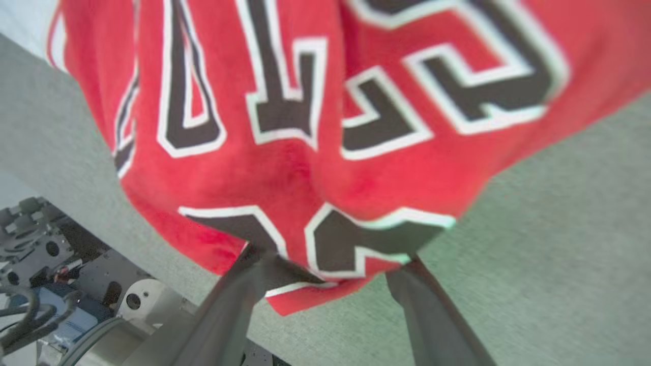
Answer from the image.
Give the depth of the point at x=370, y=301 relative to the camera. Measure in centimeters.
13.1 centimeters

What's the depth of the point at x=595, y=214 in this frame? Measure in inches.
4.7 inches

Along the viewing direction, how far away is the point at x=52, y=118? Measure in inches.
5.4 inches

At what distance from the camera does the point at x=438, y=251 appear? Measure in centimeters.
12.5 centimeters

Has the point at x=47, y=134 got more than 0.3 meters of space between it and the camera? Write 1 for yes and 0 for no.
0

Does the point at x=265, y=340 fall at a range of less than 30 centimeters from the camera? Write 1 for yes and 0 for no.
1

